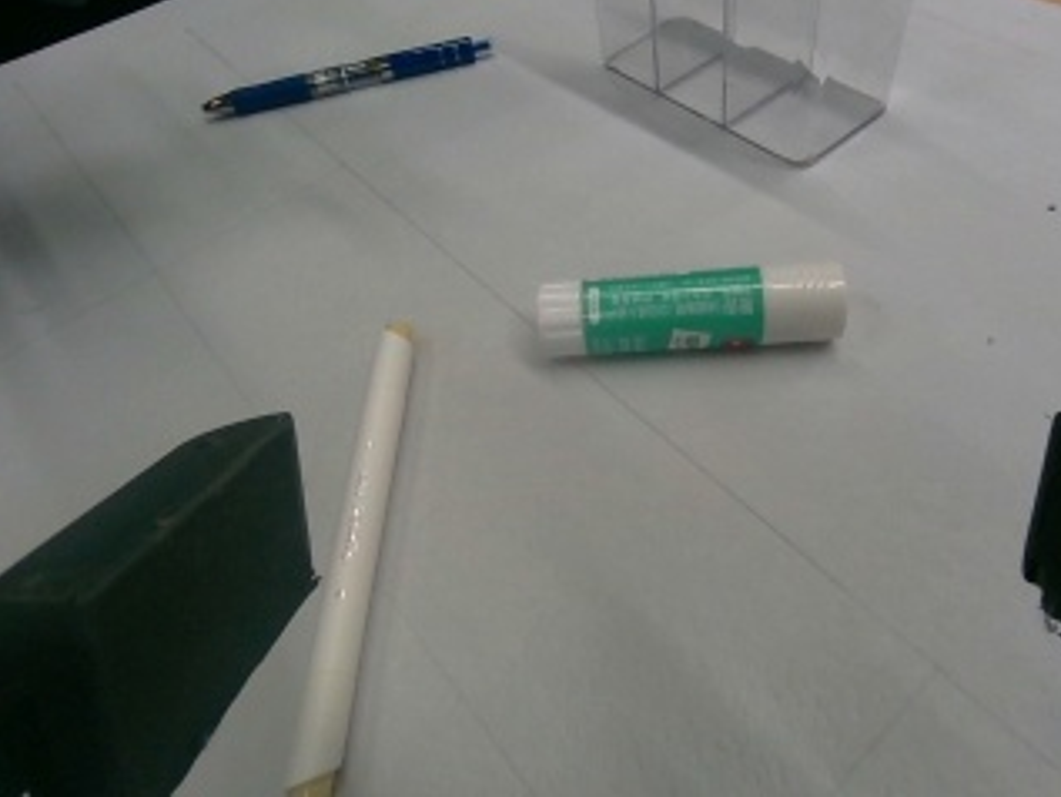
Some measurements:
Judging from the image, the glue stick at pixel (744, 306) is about 9cm long.
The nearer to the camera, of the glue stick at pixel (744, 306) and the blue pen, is the glue stick.
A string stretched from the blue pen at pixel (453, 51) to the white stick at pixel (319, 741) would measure 32cm.
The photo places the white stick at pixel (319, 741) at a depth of 17cm.
